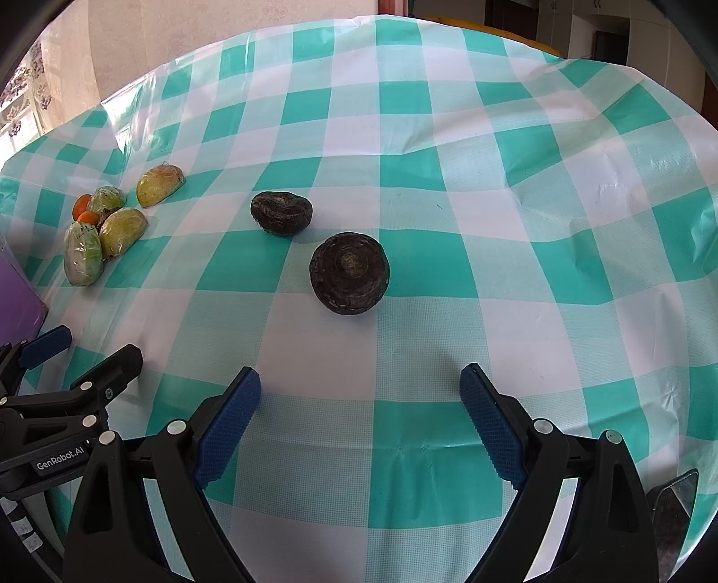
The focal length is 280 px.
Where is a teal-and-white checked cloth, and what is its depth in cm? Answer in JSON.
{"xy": [534, 195], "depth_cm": 18.1}
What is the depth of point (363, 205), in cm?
20.2
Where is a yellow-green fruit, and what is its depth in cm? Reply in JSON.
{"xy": [158, 183], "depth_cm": 22.2}
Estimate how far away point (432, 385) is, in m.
0.118
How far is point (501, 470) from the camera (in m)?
0.066
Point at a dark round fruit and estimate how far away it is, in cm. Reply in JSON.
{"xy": [350, 266], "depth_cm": 13.1}
